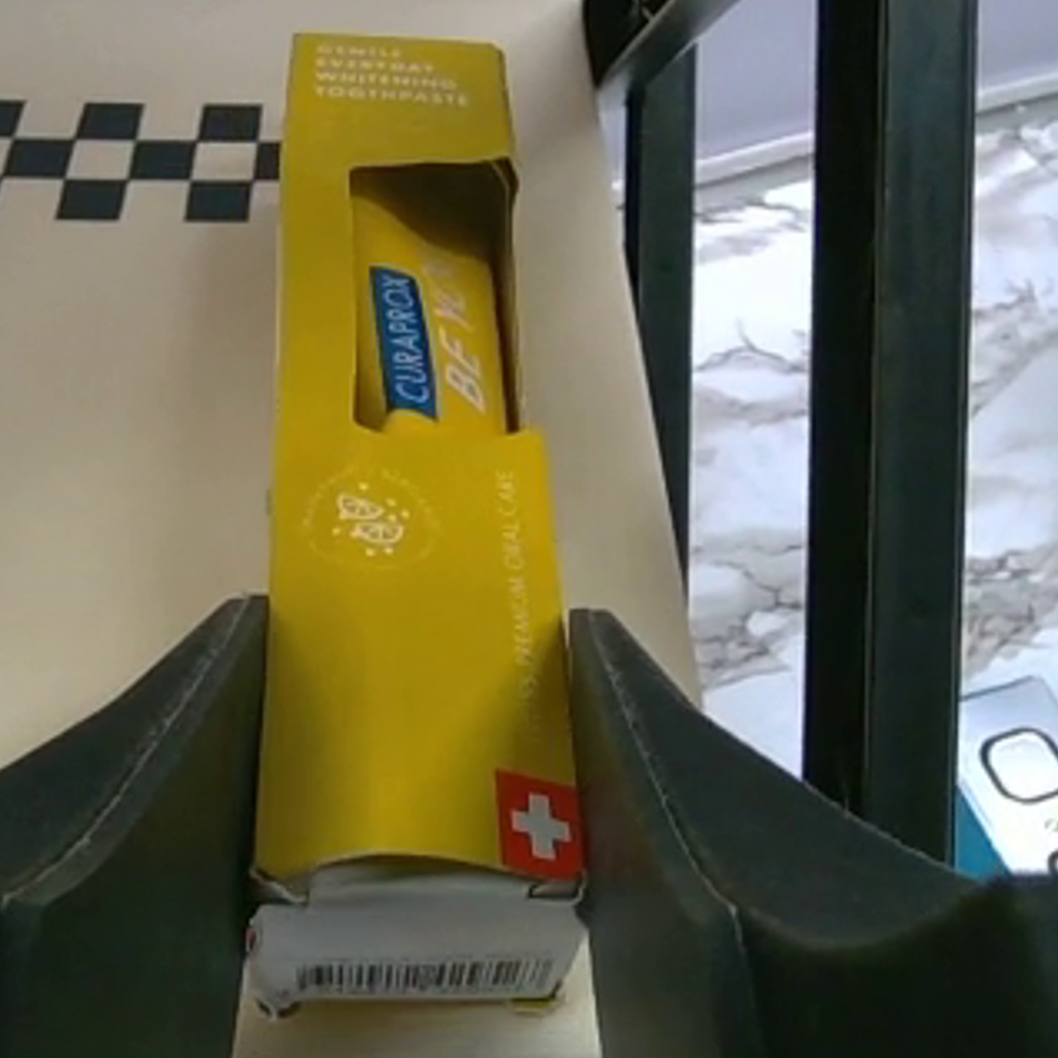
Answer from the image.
### Not the length, the width: how wide is the yellow toothpaste box in inches? Just the number.
1.2

### How far is the yellow toothpaste box from me, looking through this camera in inches? Just the number.
4.6

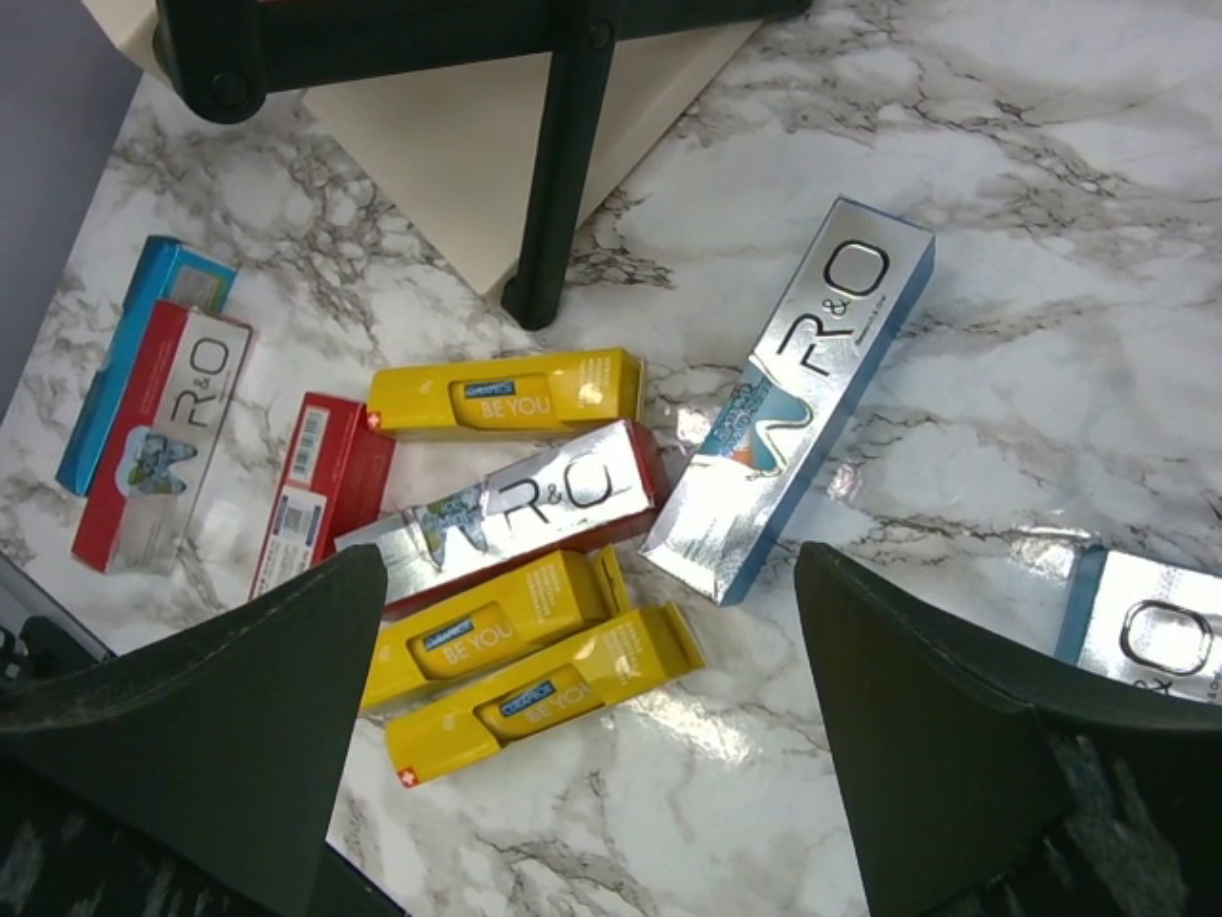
### Not the length, the width: how wide is the silver box at [867, 266] in inches? Just the number.
1.9

### How far is the yellow toothpaste box at [562, 593] from me, looking through this camera in inches? Just the number.
14.5

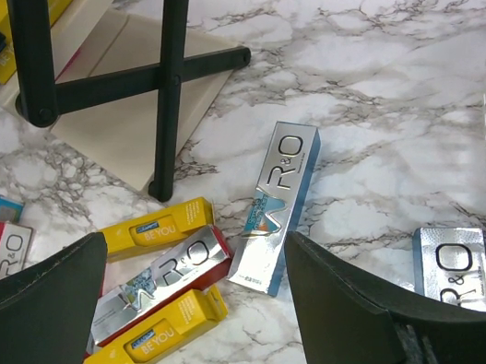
### How far is the silver box at [257, 267] from me, looking through this camera in inches? Just the number.
14.3

